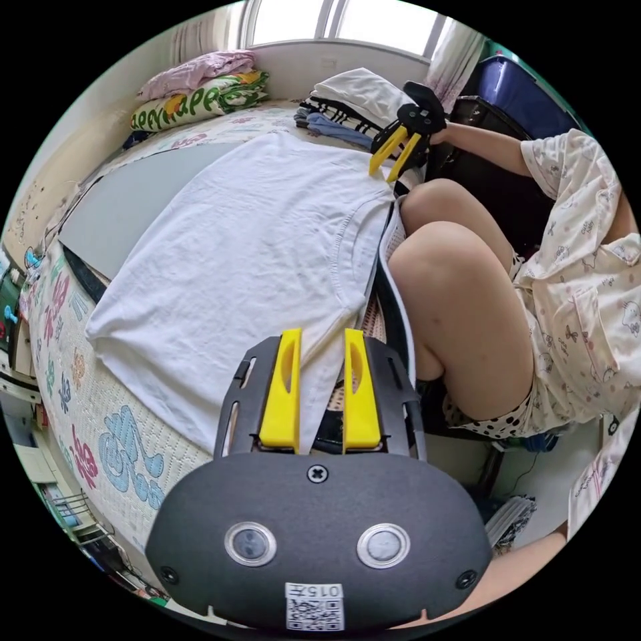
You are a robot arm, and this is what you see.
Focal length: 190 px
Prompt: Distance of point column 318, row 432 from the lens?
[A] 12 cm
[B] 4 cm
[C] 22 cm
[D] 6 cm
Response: C

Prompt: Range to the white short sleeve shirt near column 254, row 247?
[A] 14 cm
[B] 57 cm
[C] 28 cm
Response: C

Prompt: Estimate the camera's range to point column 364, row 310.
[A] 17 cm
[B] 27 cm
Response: B

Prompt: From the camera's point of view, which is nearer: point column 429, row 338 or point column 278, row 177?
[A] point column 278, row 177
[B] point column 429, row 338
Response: B

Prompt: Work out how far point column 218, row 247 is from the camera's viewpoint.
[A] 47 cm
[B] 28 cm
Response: B

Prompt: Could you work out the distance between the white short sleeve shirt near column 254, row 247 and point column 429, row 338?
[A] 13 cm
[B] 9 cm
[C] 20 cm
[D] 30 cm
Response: D

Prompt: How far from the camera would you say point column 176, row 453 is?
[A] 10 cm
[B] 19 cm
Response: B

